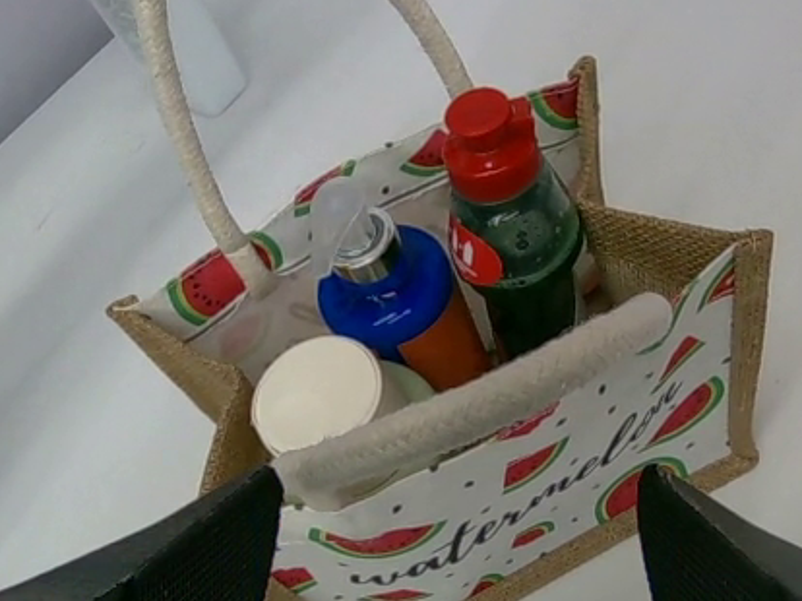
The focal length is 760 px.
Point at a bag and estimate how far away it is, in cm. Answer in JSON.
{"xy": [541, 444], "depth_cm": 25.1}
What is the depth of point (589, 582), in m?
0.35
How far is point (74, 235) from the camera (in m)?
0.56
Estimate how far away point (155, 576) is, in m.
0.09
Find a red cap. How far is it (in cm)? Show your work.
Location: (493, 159)
Opposite edges: (493, 90), (493, 202)
Span in pixels = 202 − 90 = 112 px
Real span ≈ 3.4 cm
Distance from the camera = focal length × real span ÷ span in pixels = 760 × 3.4 ÷ 112 = 23.1 cm
